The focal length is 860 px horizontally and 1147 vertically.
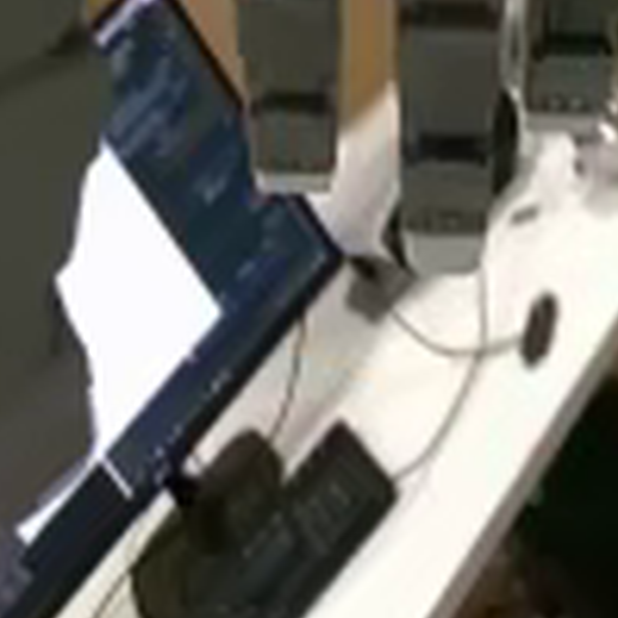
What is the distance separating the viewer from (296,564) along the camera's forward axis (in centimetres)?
81.0

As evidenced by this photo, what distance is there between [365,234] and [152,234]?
0.924ft

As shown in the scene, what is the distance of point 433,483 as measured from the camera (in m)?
0.759

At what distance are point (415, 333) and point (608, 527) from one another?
0.289 m

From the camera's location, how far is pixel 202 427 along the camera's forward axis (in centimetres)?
96.7

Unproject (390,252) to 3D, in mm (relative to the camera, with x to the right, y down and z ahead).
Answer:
(105, -53, 1086)

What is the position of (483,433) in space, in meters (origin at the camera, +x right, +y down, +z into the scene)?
(0.157, 0.084, 0.751)

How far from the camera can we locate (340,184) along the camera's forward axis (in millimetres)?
1046

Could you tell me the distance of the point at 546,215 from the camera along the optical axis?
92.2 centimetres

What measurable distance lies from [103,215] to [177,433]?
0.195 meters

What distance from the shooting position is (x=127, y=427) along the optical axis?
3.117 ft

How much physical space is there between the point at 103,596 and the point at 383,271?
0.471 m

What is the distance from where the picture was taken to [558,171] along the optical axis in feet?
3.168

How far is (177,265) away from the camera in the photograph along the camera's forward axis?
958 millimetres

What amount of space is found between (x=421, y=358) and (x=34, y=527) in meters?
0.433

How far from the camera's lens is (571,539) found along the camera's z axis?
97.6 centimetres

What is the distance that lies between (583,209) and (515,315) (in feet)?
0.401

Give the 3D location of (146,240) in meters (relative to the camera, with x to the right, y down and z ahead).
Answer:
(-0.173, -0.055, 0.951)
